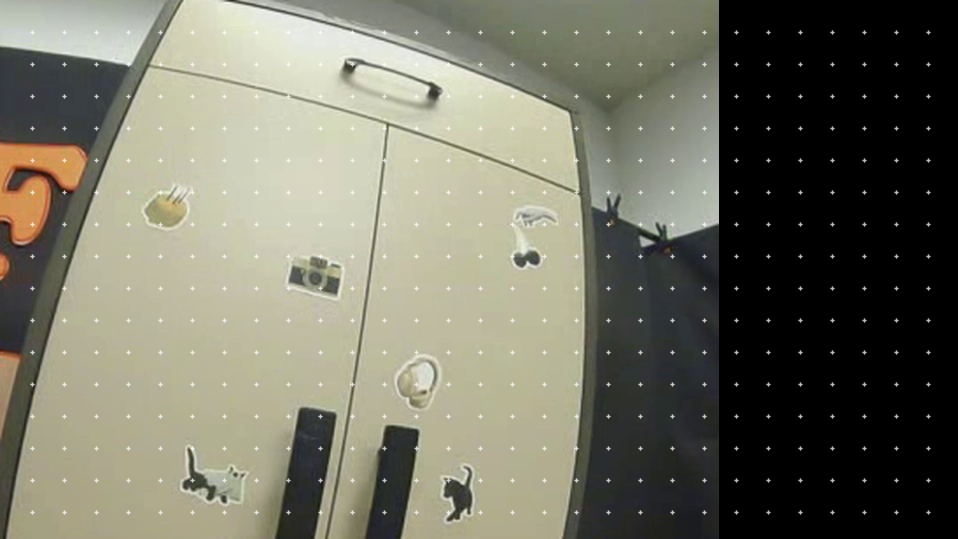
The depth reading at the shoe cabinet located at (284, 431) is 0.431 m.
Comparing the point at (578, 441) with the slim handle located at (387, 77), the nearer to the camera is the point at (578, 441).
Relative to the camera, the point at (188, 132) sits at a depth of 0.500 m.
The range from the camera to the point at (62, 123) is 0.895 m.
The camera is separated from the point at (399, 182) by 0.557 m.
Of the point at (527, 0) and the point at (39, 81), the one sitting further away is the point at (527, 0).
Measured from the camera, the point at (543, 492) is 0.485 m away.
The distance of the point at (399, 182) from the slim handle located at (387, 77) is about 0.161 m.
